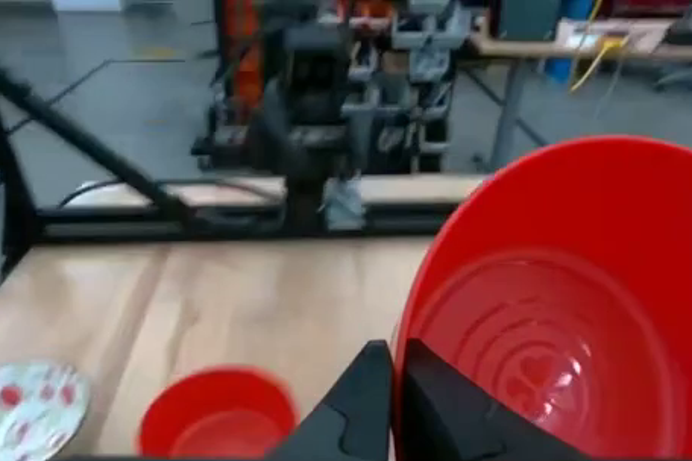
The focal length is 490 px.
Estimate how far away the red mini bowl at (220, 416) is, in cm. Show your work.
True size ≈ 11.4 cm
Edge pixels: (148, 411), (295, 414)
Size in pixels = sqrt((295 - 148)^2 + (414 - 411)^2) = 147 px
Depth = focal length * true size / size in pixels = 490 * 11.4 / 147 = 38.0 cm
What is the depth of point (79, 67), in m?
3.451
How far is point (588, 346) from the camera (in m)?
0.149
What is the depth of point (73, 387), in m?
0.399
